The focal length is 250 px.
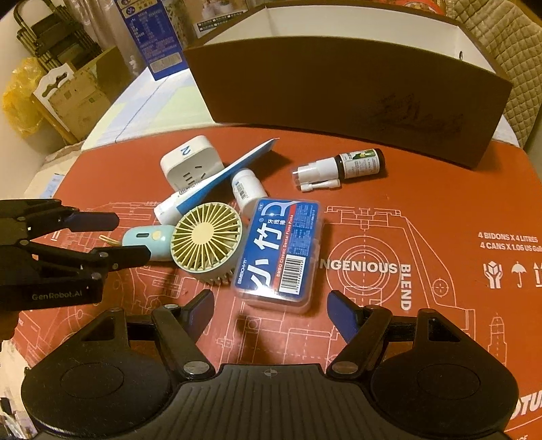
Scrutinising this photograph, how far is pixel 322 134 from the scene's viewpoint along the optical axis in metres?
0.271

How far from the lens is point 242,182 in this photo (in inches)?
8.68

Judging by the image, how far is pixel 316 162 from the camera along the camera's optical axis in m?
0.226

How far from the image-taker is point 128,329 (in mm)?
79

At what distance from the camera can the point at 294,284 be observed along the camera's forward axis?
16.3 centimetres

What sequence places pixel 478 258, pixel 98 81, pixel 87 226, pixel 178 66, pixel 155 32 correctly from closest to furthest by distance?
pixel 478 258, pixel 87 226, pixel 155 32, pixel 178 66, pixel 98 81

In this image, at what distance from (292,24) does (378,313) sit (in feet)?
1.562

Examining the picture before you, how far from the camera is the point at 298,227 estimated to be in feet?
0.595

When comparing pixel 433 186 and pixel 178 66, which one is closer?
pixel 433 186

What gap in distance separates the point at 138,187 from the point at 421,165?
1.104 feet

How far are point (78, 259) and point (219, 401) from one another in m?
0.138

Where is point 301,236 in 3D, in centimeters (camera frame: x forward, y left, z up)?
(17.8, -2.2, -0.1)

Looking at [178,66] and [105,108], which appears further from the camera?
[105,108]

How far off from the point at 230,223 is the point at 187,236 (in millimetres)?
38

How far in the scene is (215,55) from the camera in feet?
0.704

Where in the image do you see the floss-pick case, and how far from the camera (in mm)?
(281, 250), 175 mm

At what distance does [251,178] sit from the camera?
0.223 metres

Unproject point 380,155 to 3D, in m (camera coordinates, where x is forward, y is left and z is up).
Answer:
(0.212, -0.102, 0.074)
